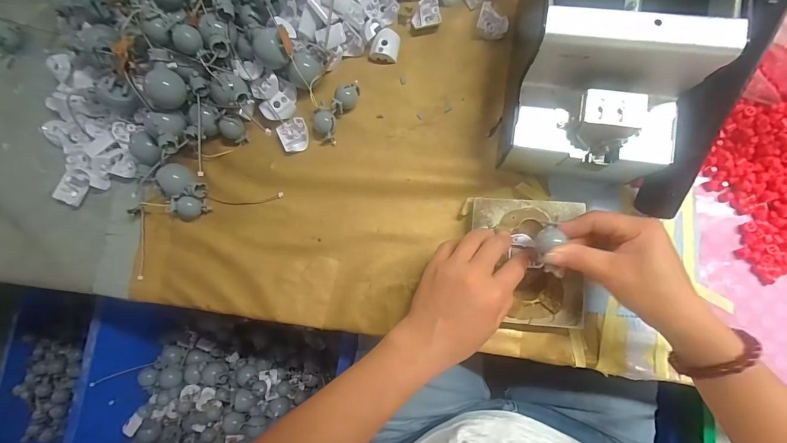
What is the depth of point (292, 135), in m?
0.39
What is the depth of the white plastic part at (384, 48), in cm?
40.3
